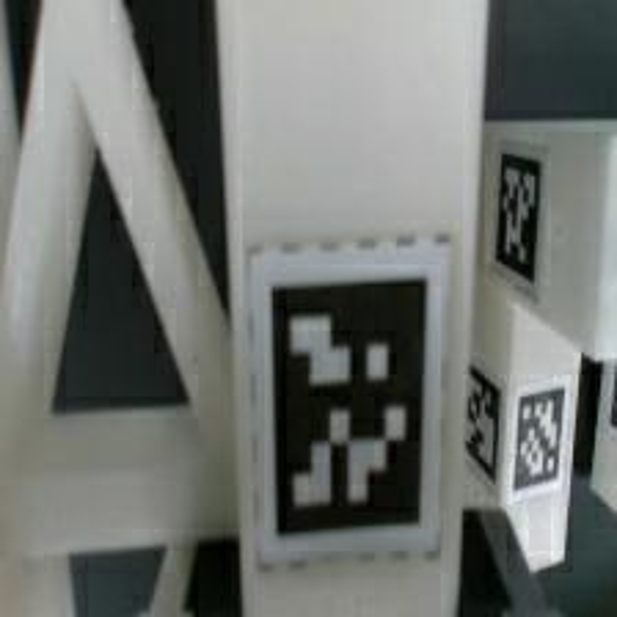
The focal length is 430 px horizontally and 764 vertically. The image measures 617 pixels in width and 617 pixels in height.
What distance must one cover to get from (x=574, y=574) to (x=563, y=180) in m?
0.140

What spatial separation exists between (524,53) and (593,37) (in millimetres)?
30

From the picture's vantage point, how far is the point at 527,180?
0.131 meters

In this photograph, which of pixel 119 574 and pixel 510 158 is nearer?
pixel 510 158

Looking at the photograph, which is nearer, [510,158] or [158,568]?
[510,158]

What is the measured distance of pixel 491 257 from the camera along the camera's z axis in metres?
0.152

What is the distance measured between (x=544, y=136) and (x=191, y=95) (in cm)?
11.3

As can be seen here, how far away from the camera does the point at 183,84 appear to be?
151 mm

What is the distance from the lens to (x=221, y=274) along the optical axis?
161mm

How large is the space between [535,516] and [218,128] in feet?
0.456

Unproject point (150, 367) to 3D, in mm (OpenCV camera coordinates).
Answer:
(-61, 13, 163)

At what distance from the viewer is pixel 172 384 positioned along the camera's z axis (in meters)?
0.165

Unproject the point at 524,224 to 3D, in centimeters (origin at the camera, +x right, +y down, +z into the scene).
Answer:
(6.5, -1.4, 13.3)

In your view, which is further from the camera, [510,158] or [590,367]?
[590,367]

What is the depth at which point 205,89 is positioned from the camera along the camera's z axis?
6.00 inches

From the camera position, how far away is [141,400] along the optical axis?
0.164 metres

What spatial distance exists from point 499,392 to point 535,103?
67 millimetres

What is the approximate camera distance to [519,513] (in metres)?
0.157

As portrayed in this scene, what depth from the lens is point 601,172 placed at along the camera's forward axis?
102mm

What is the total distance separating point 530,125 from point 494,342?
44mm

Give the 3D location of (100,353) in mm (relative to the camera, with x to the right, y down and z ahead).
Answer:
(-78, 10, 160)
